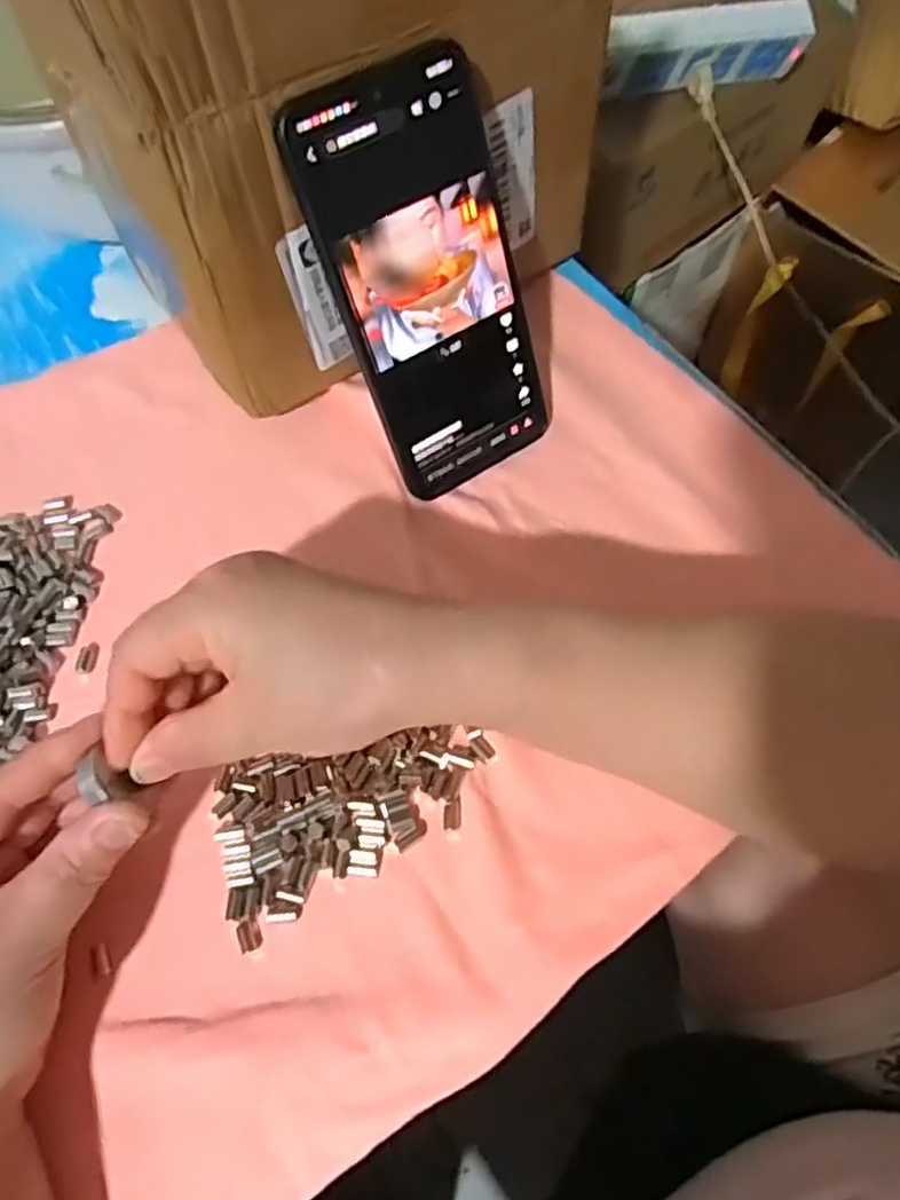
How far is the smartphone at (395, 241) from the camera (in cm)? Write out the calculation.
Edge pixels: (354, 72), (503, 462)
True span across the line of sight ≈ 17.1 cm
Span in the image = √((503 − 354)² + (462 − 72)²) = 417 px
Focal length ≈ 770 px
Distance from the camera = focal length × true span / span in the image = 770 × 17.1 / 417 = 31.6 cm
